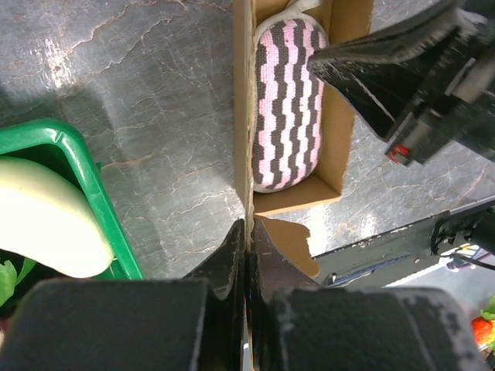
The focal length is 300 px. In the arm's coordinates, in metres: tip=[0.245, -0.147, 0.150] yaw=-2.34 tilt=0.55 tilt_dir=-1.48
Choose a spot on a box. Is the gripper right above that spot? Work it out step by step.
Box: pixel (344, 18)
Going straight down, the gripper lands at: (189, 142)
Error right in the picture ≈ 0.132 m
Error up in the picture ≈ 0.098 m
Picture right, in the arm's axes = (cos(yaw), sin(yaw)) = (cos(-2.34), sin(-2.34)) = (-0.696, -0.718)
Picture up, in the arm's axes = (-sin(yaw), cos(yaw)) = (0.718, -0.696)
Move = error right × picture right + error up × picture up = 0.132 × (-0.696, -0.718) + 0.098 × (0.718, -0.696) = (-0.022, -0.163) m
New position = tip + move = (0.245, -0.147) + (-0.022, -0.163) = (0.223, -0.310) m
Distance to move = √((-0.022)² + (-0.163)²) = 0.164 m
Lined up (within 0.02 m)? 0.164 ≥ 0.02, so no
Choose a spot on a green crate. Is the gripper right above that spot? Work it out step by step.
Green crate: pixel (64, 142)
Going straight down, the gripper lands at: (189, 142)
Error right in the picture ≈ -0.082 m
Error up in the picture ≈ 0.030 m
Picture right, in the arm's axes = (cos(yaw), sin(yaw)) = (cos(-2.34), sin(-2.34)) = (-0.696, -0.718)
Picture up, in the arm's axes = (-sin(yaw), cos(yaw)) = (0.718, -0.696)
Move = error right × picture right + error up × picture up = -0.082 × (-0.696, -0.718) + 0.030 × (0.718, -0.696) = (0.079, 0.038) m
New position = tip + move = (0.245, -0.147) + (0.079, 0.038) = (0.324, -0.109) m
Distance to move = √(0.079² + 0.038²) = 0.088 m
Lined up (within 0.02 m)? 0.088 ≥ 0.02, so no
